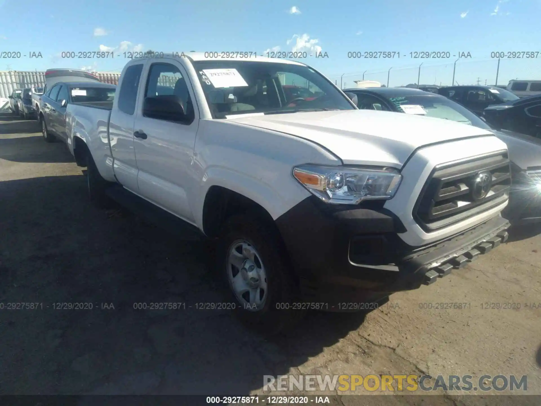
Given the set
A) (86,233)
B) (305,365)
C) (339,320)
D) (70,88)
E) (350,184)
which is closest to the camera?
(350,184)

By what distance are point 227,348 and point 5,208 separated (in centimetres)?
478

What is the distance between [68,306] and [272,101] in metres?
2.57

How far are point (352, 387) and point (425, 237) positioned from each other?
1.07 m

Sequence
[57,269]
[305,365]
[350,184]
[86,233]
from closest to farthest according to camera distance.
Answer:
1. [350,184]
2. [305,365]
3. [57,269]
4. [86,233]

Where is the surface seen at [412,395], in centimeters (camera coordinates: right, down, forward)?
(88, 119, 248)

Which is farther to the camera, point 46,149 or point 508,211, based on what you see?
point 46,149

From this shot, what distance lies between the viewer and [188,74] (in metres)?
3.44

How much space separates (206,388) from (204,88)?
2299 mm

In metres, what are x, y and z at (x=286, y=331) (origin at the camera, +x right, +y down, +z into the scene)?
(0.12, 0.94, 2.92)

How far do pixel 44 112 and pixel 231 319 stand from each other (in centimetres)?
1074

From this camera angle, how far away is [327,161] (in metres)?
2.30

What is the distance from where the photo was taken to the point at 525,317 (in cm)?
327

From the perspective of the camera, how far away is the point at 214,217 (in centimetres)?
326

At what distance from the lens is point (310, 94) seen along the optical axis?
4.11m

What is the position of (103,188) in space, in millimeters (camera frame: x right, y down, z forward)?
(-2384, -203, 5707)

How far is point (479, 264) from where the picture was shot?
13.7 feet

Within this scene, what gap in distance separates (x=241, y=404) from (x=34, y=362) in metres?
1.49

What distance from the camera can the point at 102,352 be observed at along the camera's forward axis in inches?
112

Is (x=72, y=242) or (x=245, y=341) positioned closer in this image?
(x=245, y=341)

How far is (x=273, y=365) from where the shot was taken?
9.00 feet

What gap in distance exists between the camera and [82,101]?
9.32 m
